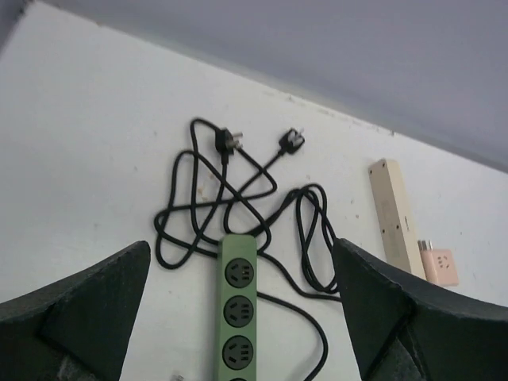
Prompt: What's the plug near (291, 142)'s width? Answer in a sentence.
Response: Edge to edge, the plug near (291, 142) spans 3.3 centimetres.

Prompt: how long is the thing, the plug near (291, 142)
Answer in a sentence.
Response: The estimate for the length of the plug near (291, 142) is 5.0 centimetres.

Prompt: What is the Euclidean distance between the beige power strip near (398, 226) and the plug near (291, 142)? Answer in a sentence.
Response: The distance separating the beige power strip near (398, 226) and the plug near (291, 142) is roughly 22.1 centimetres.

